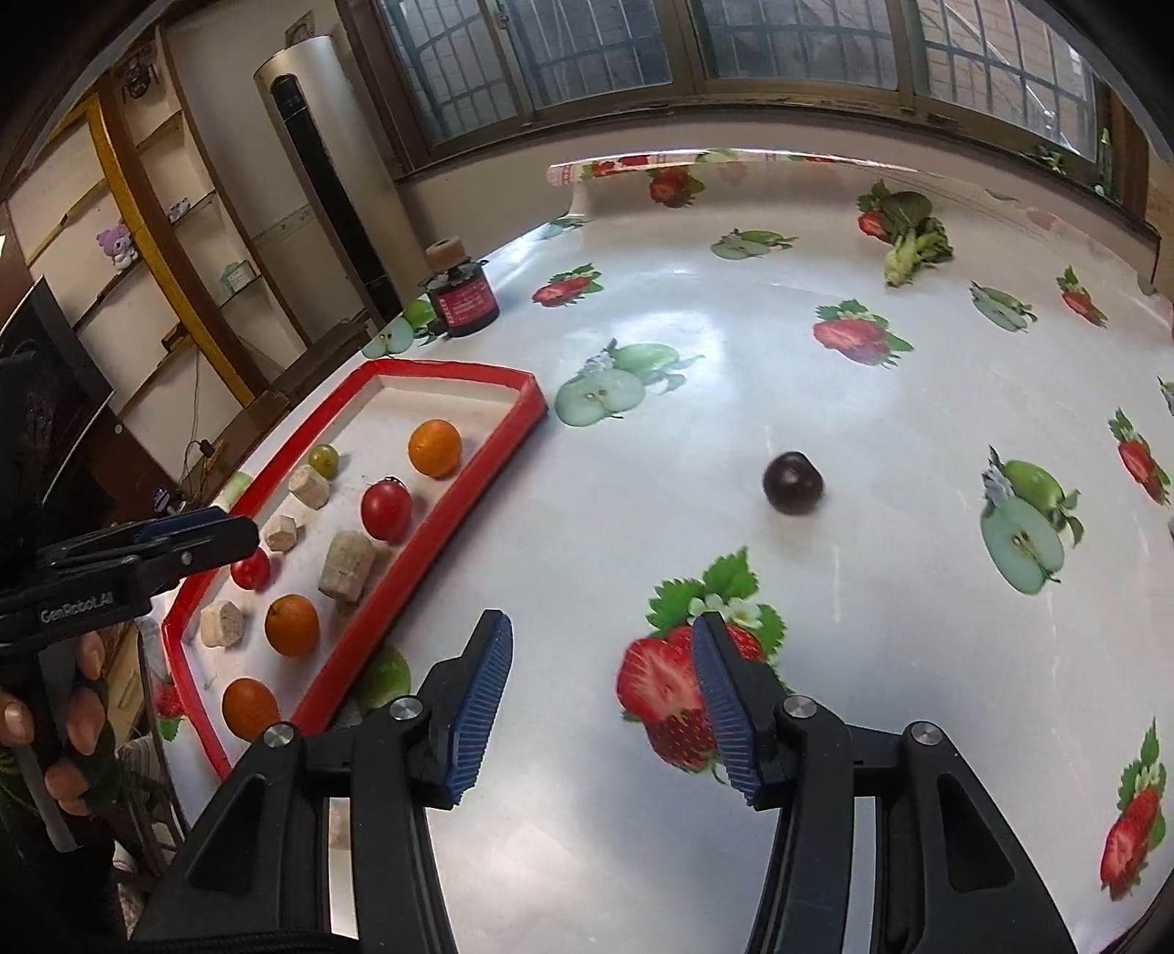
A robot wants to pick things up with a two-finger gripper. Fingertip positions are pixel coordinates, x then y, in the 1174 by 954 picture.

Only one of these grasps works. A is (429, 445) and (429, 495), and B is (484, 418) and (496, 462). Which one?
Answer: A

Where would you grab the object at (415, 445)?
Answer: [[401, 492], [488, 434]]

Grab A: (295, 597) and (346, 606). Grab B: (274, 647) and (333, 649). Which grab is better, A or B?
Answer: B

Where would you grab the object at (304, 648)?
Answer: [[280, 676], [321, 587]]

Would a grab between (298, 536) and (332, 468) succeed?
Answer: No

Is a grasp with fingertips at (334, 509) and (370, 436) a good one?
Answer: No

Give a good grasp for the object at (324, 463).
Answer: [[310, 520], [345, 448]]

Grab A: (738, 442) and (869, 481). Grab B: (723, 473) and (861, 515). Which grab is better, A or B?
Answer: B

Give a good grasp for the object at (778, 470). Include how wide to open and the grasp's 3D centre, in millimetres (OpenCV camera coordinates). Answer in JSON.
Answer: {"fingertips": [[740, 485], [842, 503]], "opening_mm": 51, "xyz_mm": [91, -5, 200]}

